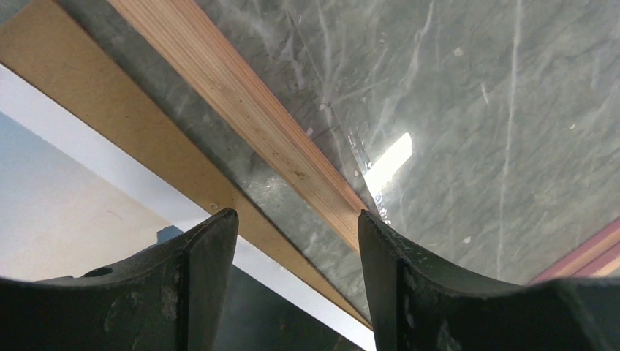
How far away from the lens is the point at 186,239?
10.2 cm

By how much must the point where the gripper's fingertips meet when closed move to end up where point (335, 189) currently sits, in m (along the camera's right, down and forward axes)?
(0.020, -0.011, 0.018)

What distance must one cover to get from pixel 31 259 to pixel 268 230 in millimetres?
109

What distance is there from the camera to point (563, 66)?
0.177 meters

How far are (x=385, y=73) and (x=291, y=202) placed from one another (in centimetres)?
8.1

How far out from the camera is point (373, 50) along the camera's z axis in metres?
0.145

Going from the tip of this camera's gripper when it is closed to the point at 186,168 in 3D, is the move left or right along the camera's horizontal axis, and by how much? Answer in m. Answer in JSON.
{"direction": "left", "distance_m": 0.050}

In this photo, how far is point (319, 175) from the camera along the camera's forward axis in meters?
0.160

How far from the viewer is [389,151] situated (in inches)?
6.77

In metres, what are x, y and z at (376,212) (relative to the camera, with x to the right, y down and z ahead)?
(0.041, 0.021, 0.189)

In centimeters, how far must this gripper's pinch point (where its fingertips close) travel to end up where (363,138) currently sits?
5.3

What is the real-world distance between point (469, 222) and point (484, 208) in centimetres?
1.4

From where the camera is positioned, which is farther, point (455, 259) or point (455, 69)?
point (455, 259)

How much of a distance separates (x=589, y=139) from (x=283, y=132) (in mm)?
211

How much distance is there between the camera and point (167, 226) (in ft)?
0.499

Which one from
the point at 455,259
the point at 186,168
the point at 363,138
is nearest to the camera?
the point at 186,168

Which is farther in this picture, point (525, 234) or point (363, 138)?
point (525, 234)

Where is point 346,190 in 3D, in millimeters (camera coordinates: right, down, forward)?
(20, 7, 172)

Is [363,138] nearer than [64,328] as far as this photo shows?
No

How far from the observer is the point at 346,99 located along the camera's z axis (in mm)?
152

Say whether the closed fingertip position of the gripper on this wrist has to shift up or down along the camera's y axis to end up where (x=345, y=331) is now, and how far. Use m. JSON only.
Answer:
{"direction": "down", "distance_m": 0.094}

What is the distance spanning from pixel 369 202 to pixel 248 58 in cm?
10.2

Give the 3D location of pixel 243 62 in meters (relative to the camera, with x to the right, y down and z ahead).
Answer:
(-0.027, -0.047, 0.129)

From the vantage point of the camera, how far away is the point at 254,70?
13.5 centimetres

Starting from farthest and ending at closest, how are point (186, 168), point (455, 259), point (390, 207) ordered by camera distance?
point (455, 259) → point (390, 207) → point (186, 168)

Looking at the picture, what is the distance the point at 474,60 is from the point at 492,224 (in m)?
0.121

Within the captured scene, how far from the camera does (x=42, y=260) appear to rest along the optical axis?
0.143 m
